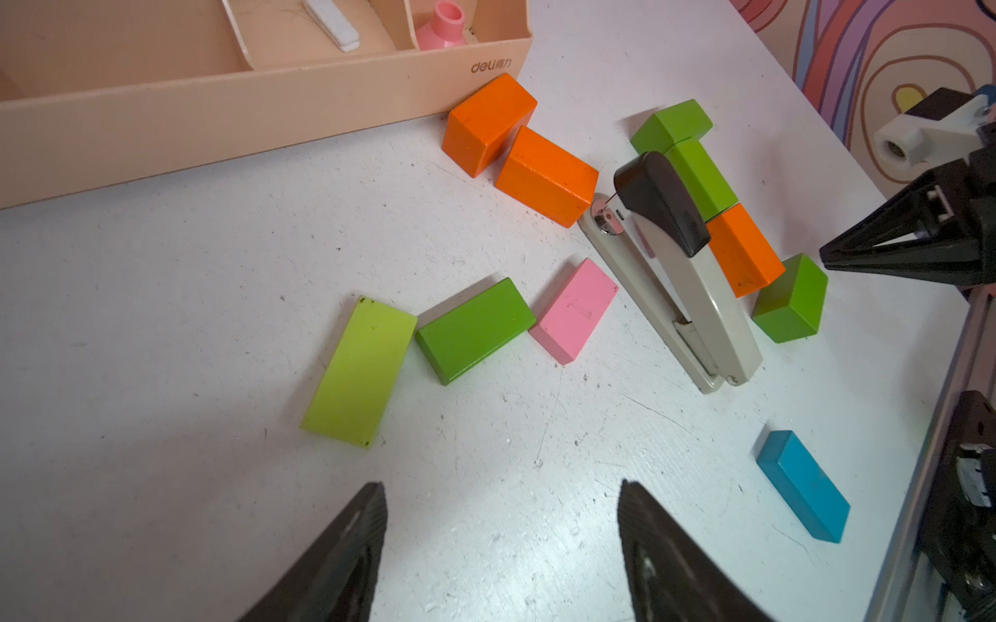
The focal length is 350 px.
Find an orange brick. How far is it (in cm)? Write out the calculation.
Position in the image: (485, 122)
Edges: (452, 158), (520, 85)
Apparent span = sqrt((520 - 452)**2 + (158 - 85)**2) = 100 px
Actual span ~ 6.3 cm
Distance = focal length * actual span / apparent span = 350 * 6.3 / 100 = 22.1 cm
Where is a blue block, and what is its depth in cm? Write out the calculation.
Position in the image: (786, 463)
Edges: (786, 501), (823, 473)
Apparent span = sqrt((823 - 786)**2 + (501 - 473)**2) = 46 px
Actual span ~ 3.1 cm
Distance = focal length * actual span / apparent span = 350 * 3.1 / 46 = 23.6 cm
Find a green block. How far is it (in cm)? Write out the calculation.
Position in the image: (458, 340)
Edges: (428, 360), (522, 298)
Apparent span = sqrt((522 - 428)**2 + (360 - 298)**2) = 113 px
Actual span ~ 6.0 cm
Distance = focal length * actual span / apparent span = 350 * 6.0 / 113 = 18.6 cm
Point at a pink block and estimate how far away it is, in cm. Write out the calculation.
Position in the image: (562, 331)
Edges: (556, 297), (595, 326)
Apparent span = sqrt((595 - 556)**2 + (326 - 297)**2) = 49 px
Actual span ~ 2.9 cm
Distance = focal length * actual span / apparent span = 350 * 2.9 / 49 = 20.7 cm
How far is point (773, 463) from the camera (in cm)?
22.3
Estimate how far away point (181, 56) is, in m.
0.153
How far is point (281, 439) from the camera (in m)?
0.150
